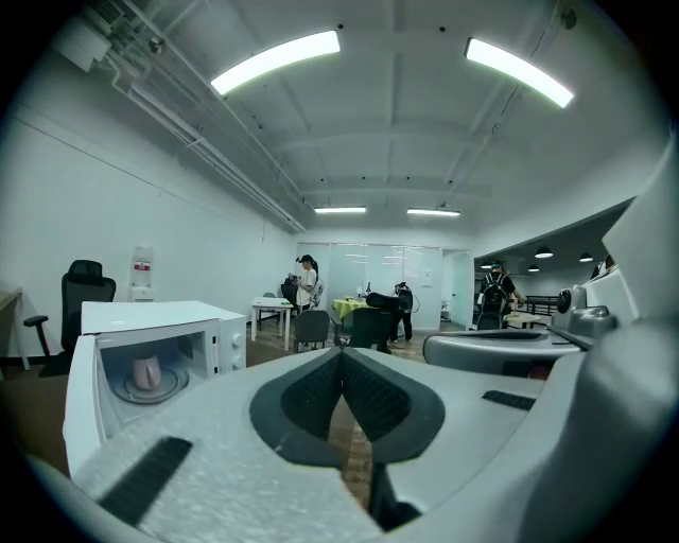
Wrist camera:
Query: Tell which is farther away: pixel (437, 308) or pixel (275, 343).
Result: pixel (437, 308)
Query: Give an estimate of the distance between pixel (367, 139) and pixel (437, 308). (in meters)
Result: 4.33 m
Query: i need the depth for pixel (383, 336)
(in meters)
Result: 1.44 m
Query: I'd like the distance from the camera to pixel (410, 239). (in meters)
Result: 4.30 m
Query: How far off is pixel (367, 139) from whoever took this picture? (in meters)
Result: 2.36 m
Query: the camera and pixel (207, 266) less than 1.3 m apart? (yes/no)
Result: no
